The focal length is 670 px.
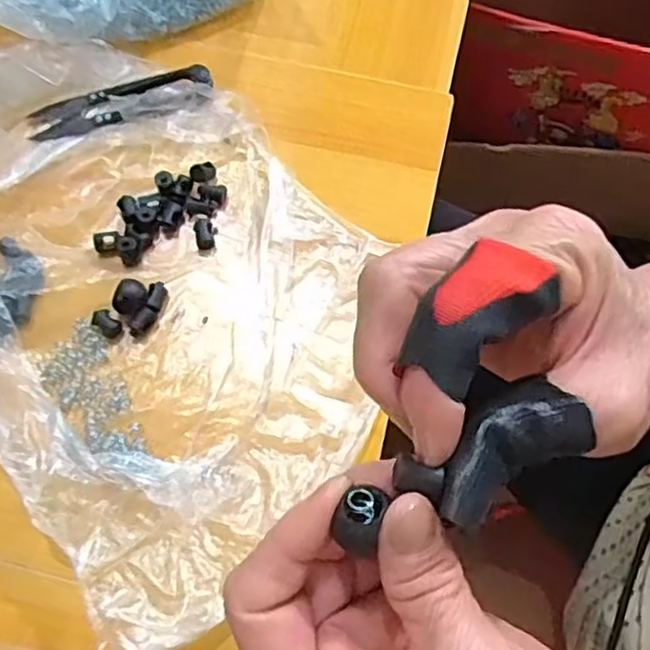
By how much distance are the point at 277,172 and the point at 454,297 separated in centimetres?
21.4

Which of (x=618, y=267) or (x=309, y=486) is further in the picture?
(x=309, y=486)

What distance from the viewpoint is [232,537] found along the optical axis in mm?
288

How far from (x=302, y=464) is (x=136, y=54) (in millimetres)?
246

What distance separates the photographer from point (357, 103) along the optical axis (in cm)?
38.7

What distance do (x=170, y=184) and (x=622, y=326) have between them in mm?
244

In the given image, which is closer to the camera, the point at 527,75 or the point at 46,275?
the point at 46,275

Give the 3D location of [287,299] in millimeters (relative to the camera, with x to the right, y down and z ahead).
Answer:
(-18, -13, 336)

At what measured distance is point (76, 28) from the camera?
357 mm

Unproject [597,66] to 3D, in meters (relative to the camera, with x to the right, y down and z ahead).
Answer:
(0.252, -0.240, 0.626)

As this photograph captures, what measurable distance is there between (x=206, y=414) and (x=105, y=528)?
0.215 ft

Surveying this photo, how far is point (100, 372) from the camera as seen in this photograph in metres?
0.320

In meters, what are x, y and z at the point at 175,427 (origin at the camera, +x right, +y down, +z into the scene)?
(-0.069, 0.048, 0.312)

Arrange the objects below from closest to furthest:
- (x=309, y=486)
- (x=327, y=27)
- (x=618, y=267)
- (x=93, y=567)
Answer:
1. (x=618, y=267)
2. (x=93, y=567)
3. (x=309, y=486)
4. (x=327, y=27)

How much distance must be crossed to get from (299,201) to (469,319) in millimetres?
207

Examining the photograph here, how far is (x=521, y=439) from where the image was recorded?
180 millimetres

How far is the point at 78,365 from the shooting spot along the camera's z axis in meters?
0.320

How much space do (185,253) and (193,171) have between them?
0.143 ft

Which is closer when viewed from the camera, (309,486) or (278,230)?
(309,486)

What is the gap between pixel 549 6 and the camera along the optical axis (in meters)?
0.995

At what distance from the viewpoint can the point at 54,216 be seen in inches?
13.76

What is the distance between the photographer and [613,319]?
0.186 meters

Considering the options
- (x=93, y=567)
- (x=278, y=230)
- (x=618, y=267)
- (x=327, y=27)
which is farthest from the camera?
(x=327, y=27)
